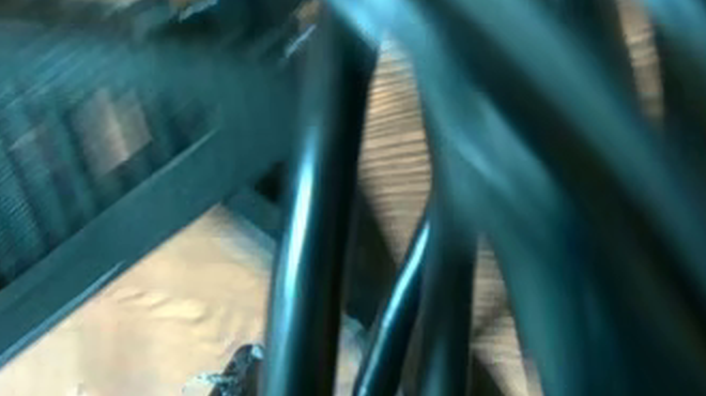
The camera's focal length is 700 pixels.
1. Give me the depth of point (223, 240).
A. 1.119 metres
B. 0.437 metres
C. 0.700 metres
B. 0.437 metres
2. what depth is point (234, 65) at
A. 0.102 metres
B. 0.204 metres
A. 0.102 metres
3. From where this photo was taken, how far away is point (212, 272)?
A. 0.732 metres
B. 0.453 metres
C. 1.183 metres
B. 0.453 metres
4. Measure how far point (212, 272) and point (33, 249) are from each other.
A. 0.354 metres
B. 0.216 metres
A. 0.354 metres
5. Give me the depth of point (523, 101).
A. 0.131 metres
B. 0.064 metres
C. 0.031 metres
B. 0.064 metres
